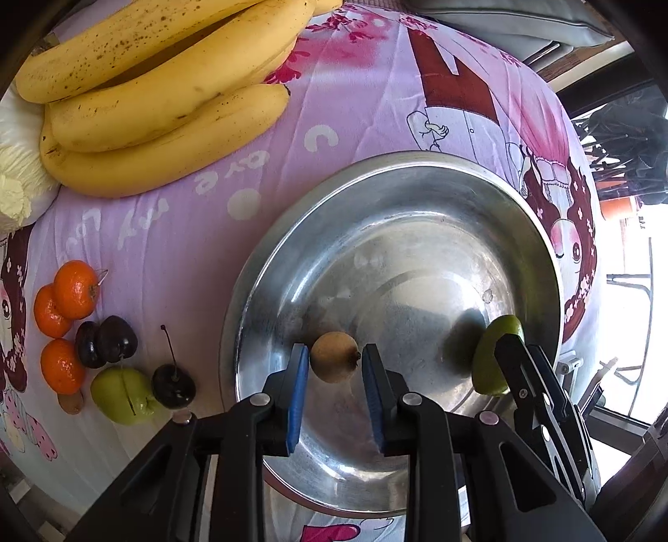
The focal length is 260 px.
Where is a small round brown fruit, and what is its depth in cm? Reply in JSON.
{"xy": [334, 367], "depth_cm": 12.2}
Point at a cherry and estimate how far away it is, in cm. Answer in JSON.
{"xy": [173, 385], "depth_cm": 11.3}
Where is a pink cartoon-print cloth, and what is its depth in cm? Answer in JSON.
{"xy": [175, 233], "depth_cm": 12.5}
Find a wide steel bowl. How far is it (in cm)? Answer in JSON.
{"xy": [240, 316], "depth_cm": 10.1}
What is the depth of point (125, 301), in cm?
12.0
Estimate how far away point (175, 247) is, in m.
0.125
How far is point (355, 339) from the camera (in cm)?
14.4
